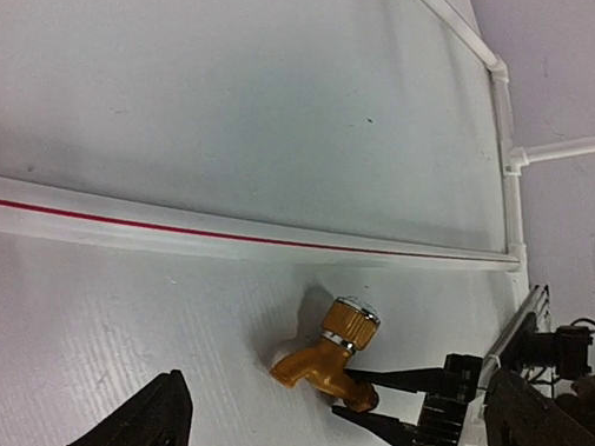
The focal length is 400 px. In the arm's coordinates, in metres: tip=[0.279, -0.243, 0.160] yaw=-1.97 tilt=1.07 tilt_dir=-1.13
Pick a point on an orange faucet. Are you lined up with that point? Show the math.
Orange faucet: at (350, 323)
Spot straight below the gripper: (122, 334)
Offset right in the image ≈ 0.148 m
Offset up in the image ≈ 0.008 m
Image right, in the arm's axes = (cos(yaw), sin(yaw)) = (cos(-1.97), sin(-1.97)) = (-0.389, -0.921)
Image up, in the arm's axes = (-sin(yaw), cos(yaw)) = (0.921, -0.389)
Move = offset right × image right + offset up × image up = 0.148 × (-0.389, -0.921) + 0.008 × (0.921, -0.389) = (-0.050, -0.139) m
Target = tip + move = (0.279, -0.243) + (-0.050, -0.139) = (0.229, -0.382) m
Distance to move = √((-0.050)² + (-0.139)²) = 0.148 m
Lined up (within 0.02 m)? 0.148 ≥ 0.02, so no
